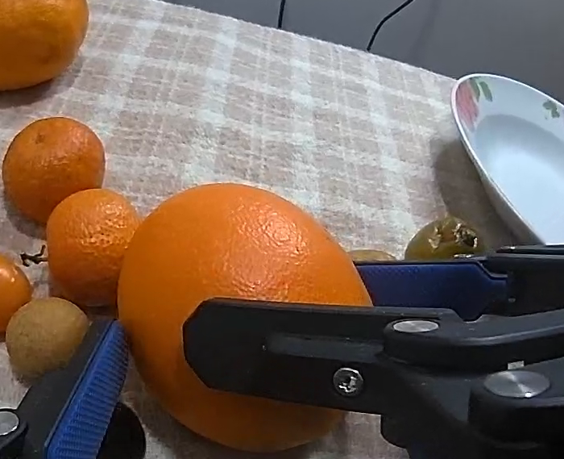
Need depth of the surface at column 177, row 205 from the camera. Use inches. No need to be exact. Reply in plain English.
Answer: The camera depth at the surface at column 177, row 205 is 5 inches.
camera to the surface at column 276, row 58 longer than camera to the surface at column 82, row 354?
Answer: Yep
Estimate depth: the surface at column 433, row 80. Use inches. No need to be exact. Reply in plain English.
Answer: The surface at column 433, row 80 appears at a camera distance of 14 inches.
Is the surface at column 507, row 27 less than 27 inches out from the lens?
Answer: Yep
What distance is the surface at column 42, row 457 from the camera at, in inches? No need to be exact. Reply in plain English.
Answer: Along the camera's viewing axis, the surface at column 42, row 457 is 3 inches out.
What is the true 3D distance from the surface at column 507, row 27 to the surface at column 492, row 221, in inches? No need to be exact. Reply in plain English.
Answer: A straight line from the surface at column 507, row 27 to the surface at column 492, row 221 would be 15 inches long.
